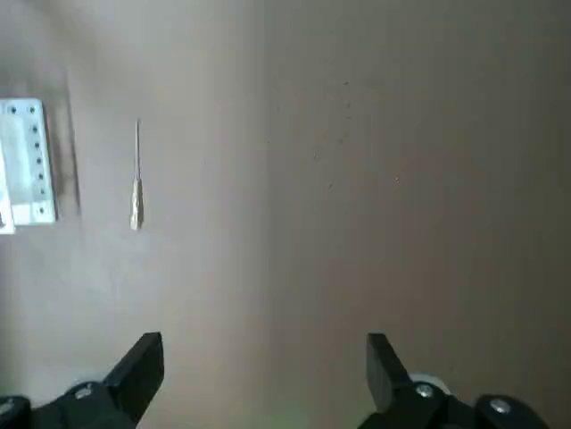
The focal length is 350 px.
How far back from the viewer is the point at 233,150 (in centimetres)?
60.0

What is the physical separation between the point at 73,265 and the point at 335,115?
55.7 centimetres

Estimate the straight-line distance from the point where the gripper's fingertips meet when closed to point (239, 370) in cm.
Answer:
56.8

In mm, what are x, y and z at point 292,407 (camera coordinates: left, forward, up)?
(-10, 667, -373)

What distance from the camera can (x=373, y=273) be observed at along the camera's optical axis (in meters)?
0.616

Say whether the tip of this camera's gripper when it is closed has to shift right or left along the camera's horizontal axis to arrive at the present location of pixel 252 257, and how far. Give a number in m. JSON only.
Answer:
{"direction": "left", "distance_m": 0.053}

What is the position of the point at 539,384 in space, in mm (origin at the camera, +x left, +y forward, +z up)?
(-461, 627, -308)

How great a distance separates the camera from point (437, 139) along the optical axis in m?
0.575

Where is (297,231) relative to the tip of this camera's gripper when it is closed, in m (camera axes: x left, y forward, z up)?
(-0.028, 0.459, 0.026)

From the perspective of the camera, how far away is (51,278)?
2.161 feet

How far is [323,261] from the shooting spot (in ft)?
2.031

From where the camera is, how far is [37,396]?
0.699 metres

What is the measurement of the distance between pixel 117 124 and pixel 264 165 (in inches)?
10.67

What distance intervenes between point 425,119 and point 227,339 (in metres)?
0.529

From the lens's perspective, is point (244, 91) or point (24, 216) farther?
point (24, 216)

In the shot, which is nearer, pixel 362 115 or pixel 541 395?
pixel 362 115

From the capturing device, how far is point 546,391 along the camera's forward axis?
2.061 ft

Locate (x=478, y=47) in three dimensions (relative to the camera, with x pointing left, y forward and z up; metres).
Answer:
(-0.308, 0.550, 0.270)

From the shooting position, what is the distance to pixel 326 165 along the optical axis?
0.594 meters

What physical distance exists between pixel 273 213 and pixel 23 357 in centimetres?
58.5

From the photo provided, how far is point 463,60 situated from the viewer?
55.4cm

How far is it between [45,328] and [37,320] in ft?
0.076

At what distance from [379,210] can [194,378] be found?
1.570 ft

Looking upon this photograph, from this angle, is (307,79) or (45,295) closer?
(307,79)

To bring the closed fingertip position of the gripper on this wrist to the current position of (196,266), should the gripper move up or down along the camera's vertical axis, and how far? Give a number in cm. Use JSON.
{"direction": "down", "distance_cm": 3.9}
